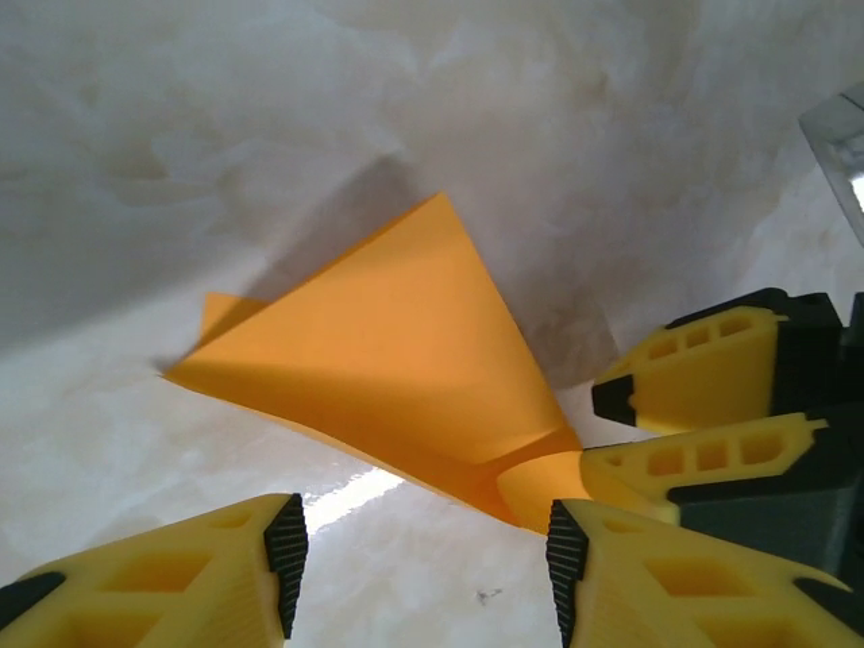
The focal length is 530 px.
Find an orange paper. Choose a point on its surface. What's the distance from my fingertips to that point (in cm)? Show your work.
Where the fingertips would meet: at (427, 522), depth ≈ 9.4 cm
Orange paper: at (394, 357), depth ≈ 16.3 cm
Ahead = object depth - fingertip depth = 16.3 - 9.4 = 6.9 cm
Right of the fingertips ≈ -0.9 cm
Down from the fingertips ≈ -2.6 cm
Total distance = √(ahead² + right² + down²) = √(6.9² + (-0.9)² + (-2.6)²) = 7.4 cm
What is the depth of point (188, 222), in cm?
13.8
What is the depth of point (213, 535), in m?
0.07
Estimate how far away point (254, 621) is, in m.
0.07
